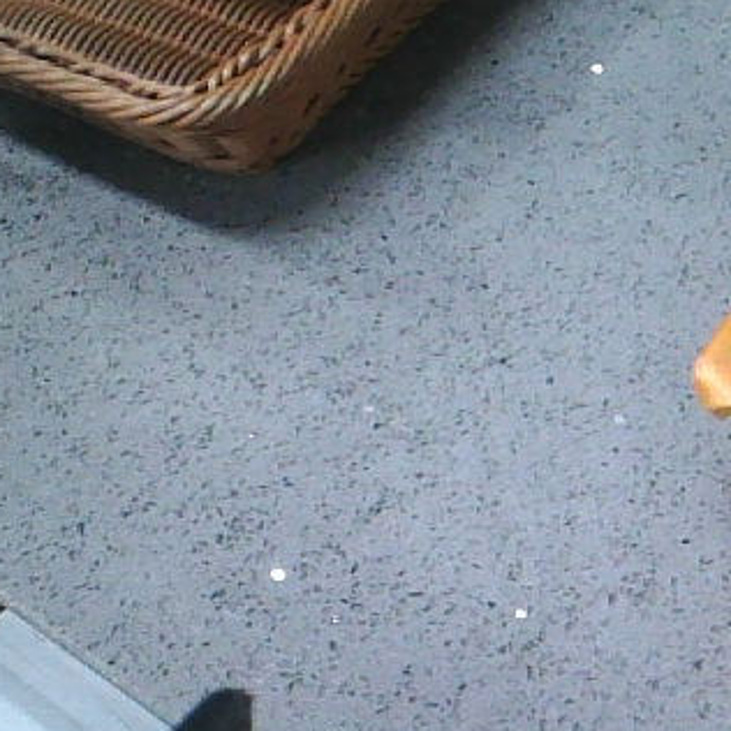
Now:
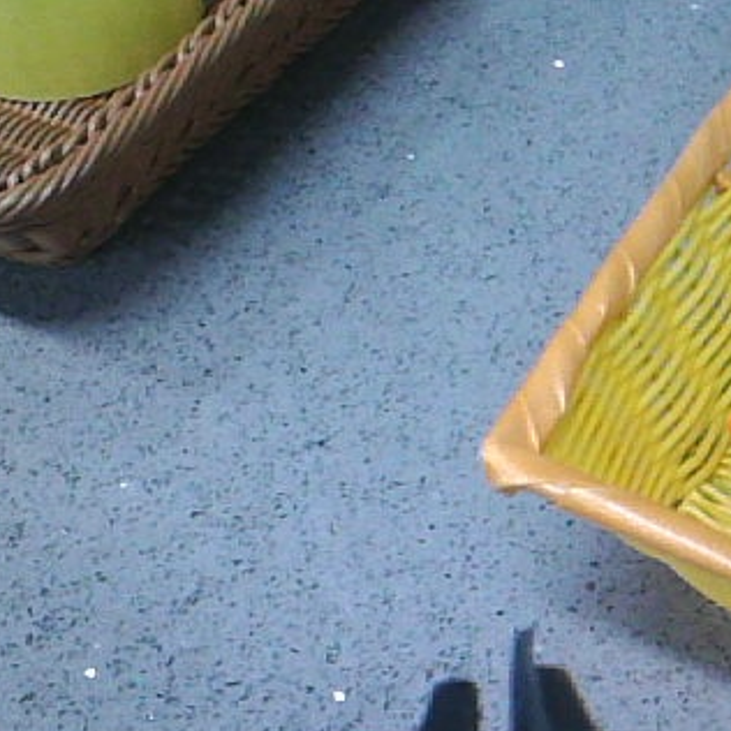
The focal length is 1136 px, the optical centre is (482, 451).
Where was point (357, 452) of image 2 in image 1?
[539, 371]
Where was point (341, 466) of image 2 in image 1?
[522, 384]
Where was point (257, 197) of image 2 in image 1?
[440, 109]
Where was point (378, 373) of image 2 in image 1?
[560, 292]
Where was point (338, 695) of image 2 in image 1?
[520, 612]
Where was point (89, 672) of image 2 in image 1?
[276, 573]
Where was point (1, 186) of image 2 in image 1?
[201, 88]
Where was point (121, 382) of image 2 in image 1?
[305, 292]
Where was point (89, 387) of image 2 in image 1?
[274, 295]
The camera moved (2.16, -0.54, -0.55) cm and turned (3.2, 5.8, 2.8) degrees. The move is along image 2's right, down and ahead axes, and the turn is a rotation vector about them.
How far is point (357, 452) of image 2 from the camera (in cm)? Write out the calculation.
Match in image 1: (539, 371)
Lens distortion: small
Corrected for the turn = (539, 371) rotated by (-3.2, -5.8, -2.8) degrees = (422, 435)
Parallax in x = 422 − 357 = 65 px
Pixels from centre = 422 − 482 = -60 px
Depth = (focal length × move right − pixels from centre × move ahead) ÷ parallax = (1136 × 2.16 − (-60) × (-0.55)) ÷ 65 = (2453.76 − 33) ÷ 65 = 2420.76 ÷ 65 = 37.2 cm
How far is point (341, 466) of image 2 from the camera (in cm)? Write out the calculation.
Match in image 1: (522, 384)
Lens distortion: small
Corrected for the turn = (522, 384) rotated by (-3.2, -5.8, -2.8) degrees = (405, 448)
Parallax in x = 405 − 341 = 64 px
Pixels from centre = 405 − 482 = -77 px
Depth = (focal length × move right − pixels from centre × move ahead) ÷ parallax = (1136 × 2.16 − (-77) × (-0.55)) ÷ 64 = (2453.76 − 42.35) ÷ 64 = 2411.41 ÷ 64 = 37.7 cm
